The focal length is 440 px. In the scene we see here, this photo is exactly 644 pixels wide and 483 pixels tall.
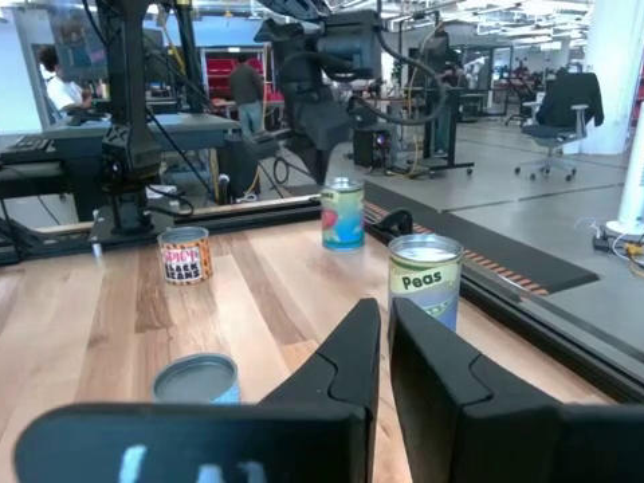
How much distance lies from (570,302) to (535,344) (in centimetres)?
199.5

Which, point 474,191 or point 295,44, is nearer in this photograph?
point 295,44

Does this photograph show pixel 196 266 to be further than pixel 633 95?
No

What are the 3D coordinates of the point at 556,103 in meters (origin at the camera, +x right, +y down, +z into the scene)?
(2.374, -1.394, 4.263)

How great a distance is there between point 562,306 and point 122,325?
2128mm

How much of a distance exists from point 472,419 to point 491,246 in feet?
9.716

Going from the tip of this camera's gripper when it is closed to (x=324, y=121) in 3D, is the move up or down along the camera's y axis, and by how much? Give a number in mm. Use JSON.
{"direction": "up", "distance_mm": 166}

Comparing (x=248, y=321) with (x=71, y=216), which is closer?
(x=248, y=321)

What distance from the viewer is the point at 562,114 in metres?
4.270

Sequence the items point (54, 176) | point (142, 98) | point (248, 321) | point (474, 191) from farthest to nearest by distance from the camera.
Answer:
point (474, 191)
point (54, 176)
point (142, 98)
point (248, 321)

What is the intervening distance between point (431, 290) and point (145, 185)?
0.517m

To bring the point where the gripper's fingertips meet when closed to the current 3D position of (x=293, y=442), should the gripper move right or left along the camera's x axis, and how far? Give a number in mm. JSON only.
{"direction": "left", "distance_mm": 19}

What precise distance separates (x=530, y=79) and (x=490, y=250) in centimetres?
303.1

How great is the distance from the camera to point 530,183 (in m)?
4.264

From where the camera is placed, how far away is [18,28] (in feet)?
13.933

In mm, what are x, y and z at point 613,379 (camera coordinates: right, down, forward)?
(237, 112, 337)

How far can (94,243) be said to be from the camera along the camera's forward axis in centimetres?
68.5

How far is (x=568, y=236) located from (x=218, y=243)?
113.42 inches

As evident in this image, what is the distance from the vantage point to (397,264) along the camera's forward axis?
38.9cm

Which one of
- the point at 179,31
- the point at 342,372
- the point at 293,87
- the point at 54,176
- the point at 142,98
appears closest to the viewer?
the point at 342,372

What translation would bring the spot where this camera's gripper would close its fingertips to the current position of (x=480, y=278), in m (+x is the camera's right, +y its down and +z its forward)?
(0.178, 0.026, 0.413)

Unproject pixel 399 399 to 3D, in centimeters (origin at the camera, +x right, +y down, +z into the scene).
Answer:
(1.6, 3.3, 9.0)

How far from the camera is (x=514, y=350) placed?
40.5 centimetres

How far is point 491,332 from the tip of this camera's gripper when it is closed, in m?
0.375

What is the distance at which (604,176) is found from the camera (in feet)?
14.215

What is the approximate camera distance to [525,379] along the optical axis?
1.202 ft

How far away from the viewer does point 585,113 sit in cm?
417.8
